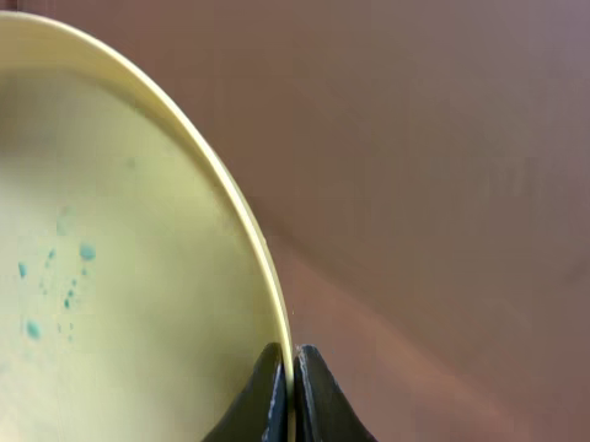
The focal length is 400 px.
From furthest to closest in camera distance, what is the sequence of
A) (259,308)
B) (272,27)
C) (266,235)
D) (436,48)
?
(266,235)
(272,27)
(436,48)
(259,308)

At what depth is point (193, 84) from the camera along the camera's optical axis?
520 mm

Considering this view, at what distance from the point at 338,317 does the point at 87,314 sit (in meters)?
0.36

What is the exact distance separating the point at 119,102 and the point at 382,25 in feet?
1.19

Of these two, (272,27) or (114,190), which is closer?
(114,190)

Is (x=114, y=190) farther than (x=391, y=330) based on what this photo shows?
No

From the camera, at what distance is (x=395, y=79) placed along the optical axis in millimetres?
417

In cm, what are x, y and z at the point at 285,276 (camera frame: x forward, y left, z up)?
(46.6, 1.1, -6.5)

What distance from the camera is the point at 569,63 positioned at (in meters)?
0.35

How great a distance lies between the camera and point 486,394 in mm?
464

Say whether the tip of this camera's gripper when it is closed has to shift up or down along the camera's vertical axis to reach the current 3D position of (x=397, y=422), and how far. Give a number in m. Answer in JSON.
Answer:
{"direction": "down", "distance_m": 0.160}

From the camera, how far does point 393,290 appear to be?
516mm

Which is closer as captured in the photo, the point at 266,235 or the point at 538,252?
the point at 538,252

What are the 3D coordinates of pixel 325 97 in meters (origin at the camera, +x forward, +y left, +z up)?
(0.455, -0.034, 0.141)

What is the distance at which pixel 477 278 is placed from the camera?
46.7cm

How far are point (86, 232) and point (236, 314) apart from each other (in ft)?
0.18

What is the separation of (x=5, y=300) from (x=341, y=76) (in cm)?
38.5

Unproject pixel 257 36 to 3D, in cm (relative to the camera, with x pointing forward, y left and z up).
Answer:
(45.9, 4.4, 21.4)

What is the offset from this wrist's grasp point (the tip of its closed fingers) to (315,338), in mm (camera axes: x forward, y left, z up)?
(323, -23, -88)

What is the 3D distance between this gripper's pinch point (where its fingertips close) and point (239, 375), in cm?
2.4

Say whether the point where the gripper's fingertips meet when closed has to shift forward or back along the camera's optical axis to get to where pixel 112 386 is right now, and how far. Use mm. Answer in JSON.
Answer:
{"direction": "forward", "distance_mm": 34}

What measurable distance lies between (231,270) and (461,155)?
376 millimetres

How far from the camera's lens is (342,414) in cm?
6.1

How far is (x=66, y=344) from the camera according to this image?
13.3 cm

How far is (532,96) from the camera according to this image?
37.3 centimetres

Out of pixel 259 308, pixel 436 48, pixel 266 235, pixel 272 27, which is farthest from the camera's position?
pixel 266 235

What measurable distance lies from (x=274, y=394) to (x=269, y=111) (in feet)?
1.49
